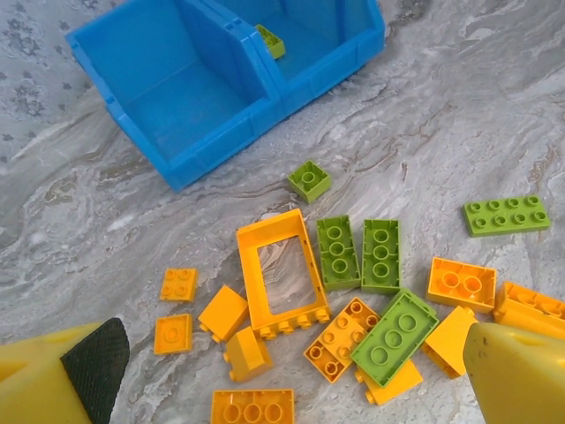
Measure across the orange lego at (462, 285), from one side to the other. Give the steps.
Physical size: about 3.5 cm
Edges: (458, 305), (467, 264)
Size in the image = sqrt((467 - 458)^2 + (305 - 264)^2) = 42 px
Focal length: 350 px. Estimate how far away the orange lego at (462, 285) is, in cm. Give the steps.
Depth = focal length * physical size / size in the image = 350 * 3.5 / 42 = 29.2 cm
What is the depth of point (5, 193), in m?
0.470
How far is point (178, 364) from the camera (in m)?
0.307
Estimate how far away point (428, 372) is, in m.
0.266
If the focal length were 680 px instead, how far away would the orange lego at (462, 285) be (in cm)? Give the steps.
Depth = focal length * physical size / size in the image = 680 * 3.5 / 42 = 56.7 cm
